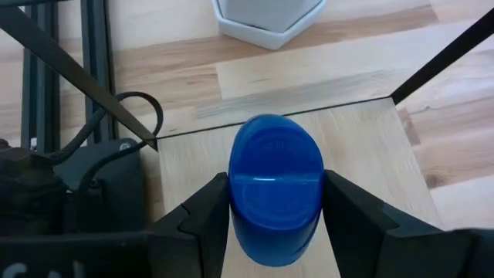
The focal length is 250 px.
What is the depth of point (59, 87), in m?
0.256
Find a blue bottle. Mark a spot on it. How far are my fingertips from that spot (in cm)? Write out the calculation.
Where the fingertips would meet: at (272, 185), depth ≈ 11.0 cm
Blue bottle: at (276, 168), depth ≈ 9.9 cm
Forward = object depth − fingertip depth = 9.9 − 11.0 = -1.1 cm
Right of the fingertips ≈ 0.1 cm
Down from the fingertips ≈ -0.8 cm
Straight-line distance = √(forward² + right² + down²) = √((-1.1)² + 0.1² + (-0.8)²) = 1.4 cm
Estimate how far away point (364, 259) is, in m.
0.069
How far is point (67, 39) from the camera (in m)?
0.272
